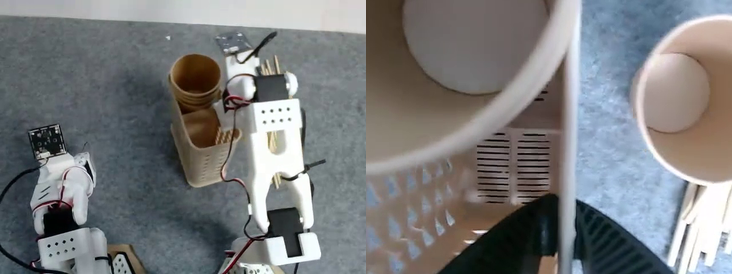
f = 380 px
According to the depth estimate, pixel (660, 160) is 16.4 cm from the camera.
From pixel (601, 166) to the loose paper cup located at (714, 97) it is 8.5 cm.
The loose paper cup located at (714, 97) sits 23.3 cm from the camera.
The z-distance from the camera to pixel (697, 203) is 24.6 cm.
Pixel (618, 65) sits 24.6 cm from the camera.
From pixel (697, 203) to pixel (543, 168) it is 10.5 cm.
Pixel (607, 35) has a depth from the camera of 24.4 cm.
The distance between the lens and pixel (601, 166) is 25.5 cm.
